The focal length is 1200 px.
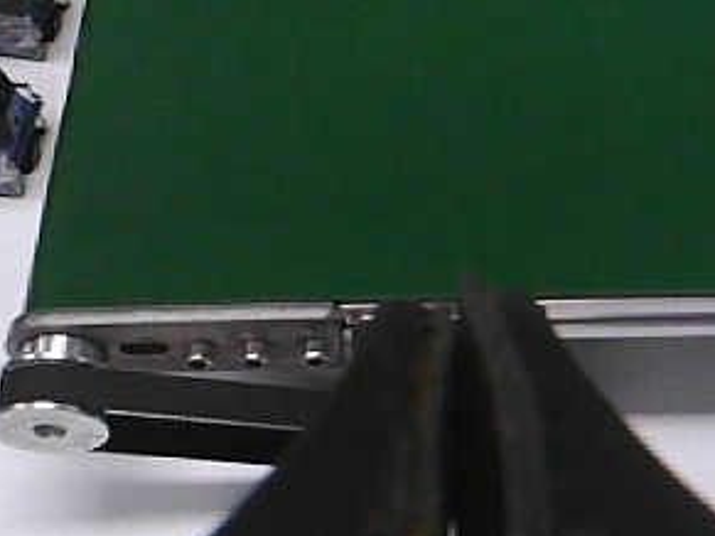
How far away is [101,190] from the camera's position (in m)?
0.322

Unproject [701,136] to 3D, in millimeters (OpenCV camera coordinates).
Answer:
(94, -35, 323)

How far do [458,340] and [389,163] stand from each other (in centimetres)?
21.1

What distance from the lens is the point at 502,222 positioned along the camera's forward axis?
312 millimetres

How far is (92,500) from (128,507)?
0.011 metres

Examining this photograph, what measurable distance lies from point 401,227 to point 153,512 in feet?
0.362

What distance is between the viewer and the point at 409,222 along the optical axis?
0.314 meters

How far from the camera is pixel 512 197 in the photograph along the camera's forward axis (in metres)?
0.315

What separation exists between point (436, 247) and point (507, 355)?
0.208 m

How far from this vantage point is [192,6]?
35.4 centimetres

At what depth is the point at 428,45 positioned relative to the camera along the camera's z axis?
0.343 metres

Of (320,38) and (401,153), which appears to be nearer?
(401,153)

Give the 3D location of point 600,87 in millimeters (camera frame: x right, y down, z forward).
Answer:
(68, -50, 332)

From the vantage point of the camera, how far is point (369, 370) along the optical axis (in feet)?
0.334

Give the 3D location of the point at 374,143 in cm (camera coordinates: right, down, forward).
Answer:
(0.5, -3.3, 32.6)

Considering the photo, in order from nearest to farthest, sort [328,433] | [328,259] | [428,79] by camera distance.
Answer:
1. [328,433]
2. [328,259]
3. [428,79]

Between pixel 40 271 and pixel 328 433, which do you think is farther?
pixel 40 271

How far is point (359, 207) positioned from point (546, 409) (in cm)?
22.6

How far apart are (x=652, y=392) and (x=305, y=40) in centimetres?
14.6

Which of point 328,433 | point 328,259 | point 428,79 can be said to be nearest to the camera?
point 328,433

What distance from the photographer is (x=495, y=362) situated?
0.101 m

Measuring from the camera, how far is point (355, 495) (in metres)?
0.081

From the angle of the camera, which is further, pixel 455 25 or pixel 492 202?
pixel 455 25
